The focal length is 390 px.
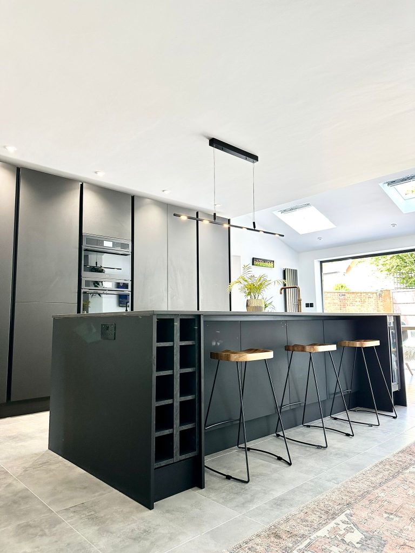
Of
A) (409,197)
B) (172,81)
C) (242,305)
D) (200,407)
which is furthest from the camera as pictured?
(242,305)

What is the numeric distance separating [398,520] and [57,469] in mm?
2022

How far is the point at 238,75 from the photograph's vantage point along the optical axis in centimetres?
276

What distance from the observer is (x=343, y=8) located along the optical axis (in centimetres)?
217

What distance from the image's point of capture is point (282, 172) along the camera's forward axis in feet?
15.0

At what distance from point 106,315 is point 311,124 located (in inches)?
96.5

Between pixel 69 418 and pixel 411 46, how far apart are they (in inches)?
132

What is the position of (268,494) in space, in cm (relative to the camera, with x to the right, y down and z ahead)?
(33, 118, 211)

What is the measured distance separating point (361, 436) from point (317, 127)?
2685 mm

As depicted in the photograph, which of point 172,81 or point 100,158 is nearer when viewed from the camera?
point 172,81

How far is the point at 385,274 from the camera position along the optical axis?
808 centimetres

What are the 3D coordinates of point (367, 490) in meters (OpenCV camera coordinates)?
(0.87, 1.17, 2.12)

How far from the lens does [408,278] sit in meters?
7.69

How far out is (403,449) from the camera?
2836mm

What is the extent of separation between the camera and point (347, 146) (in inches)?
154

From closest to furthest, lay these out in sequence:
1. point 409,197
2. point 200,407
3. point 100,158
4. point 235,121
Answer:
1. point 200,407
2. point 235,121
3. point 100,158
4. point 409,197

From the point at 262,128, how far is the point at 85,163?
6.45 feet

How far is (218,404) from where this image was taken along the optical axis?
2.77m

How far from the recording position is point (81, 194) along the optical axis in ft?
15.8

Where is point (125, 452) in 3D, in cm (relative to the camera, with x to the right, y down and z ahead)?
(-45, 98, 217)

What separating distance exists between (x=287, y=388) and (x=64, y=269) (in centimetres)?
284

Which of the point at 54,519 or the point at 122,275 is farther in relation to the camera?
the point at 122,275

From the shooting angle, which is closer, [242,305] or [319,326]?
[319,326]
